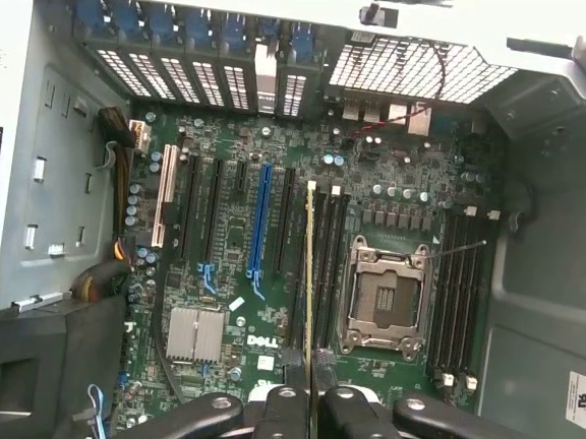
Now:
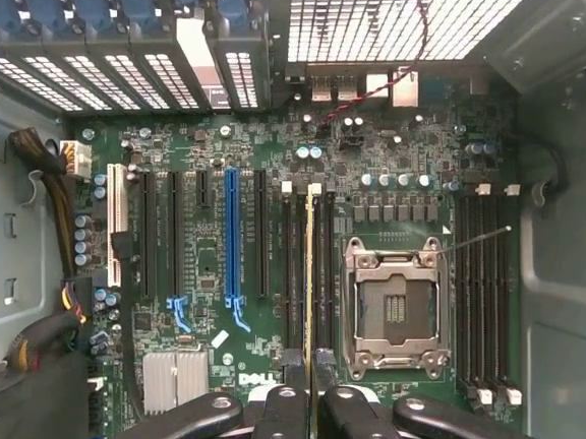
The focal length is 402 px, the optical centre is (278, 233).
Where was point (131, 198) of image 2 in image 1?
[179, 176]
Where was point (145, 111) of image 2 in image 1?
[203, 105]
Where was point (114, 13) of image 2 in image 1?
[210, 33]
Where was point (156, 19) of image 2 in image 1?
[242, 43]
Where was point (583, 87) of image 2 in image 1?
[557, 143]
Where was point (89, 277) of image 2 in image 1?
[134, 237]
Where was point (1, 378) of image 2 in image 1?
[71, 303]
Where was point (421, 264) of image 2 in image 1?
[412, 265]
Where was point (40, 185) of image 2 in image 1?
[112, 154]
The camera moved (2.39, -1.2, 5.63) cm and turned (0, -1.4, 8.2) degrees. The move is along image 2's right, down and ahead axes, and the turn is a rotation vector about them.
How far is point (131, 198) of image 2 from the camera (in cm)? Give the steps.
Match in image 1: (179, 176)
Lens distortion: small
With the camera's turn undone = (179, 176) rotated by (0, 1.4, -8.2) degrees = (182, 190)
Disparity in x = 182 - 131 = 51 px
Pixels from centre = 182 - 278 = -96 px
Depth = (focal length * move right - pixels from centre * move ahead) / disparity = (402 * 2.39 - (-96) * 5.63) / 51 = (960.78 - (-540.48)) / 51 = 1501.26 / 51 = 29.4 cm
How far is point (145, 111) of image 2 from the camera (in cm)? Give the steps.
Match in image 1: (203, 105)
Lens distortion: small
With the camera's turn undone = (203, 105) rotated by (0, 1.4, -8.2) degrees = (196, 117)
Disparity in x = 196 - 145 = 51 px
Pixels from centre = 196 - 278 = -82 px
Depth = (focal length * move right - pixels from centre * move ahead) / disparity = (402 * 2.39 - (-82) * 5.63) / 51 = (960.78 - (-461.66)) / 51 = 1422.44 / 51 = 27.9 cm
